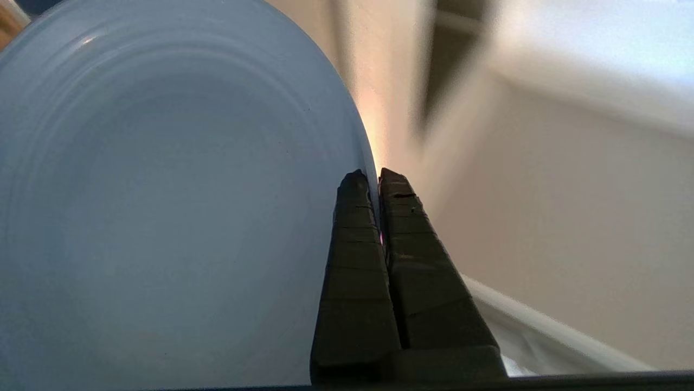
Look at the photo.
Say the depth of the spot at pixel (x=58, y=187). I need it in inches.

About 7 in

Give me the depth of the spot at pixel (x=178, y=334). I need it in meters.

About 0.19 m

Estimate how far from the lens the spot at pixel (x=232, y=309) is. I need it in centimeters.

About 19 cm

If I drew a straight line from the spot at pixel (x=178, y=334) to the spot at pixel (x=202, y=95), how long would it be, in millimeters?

About 128 mm

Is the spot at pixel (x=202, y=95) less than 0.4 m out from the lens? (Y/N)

Y

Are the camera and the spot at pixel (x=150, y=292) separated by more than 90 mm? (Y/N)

Y

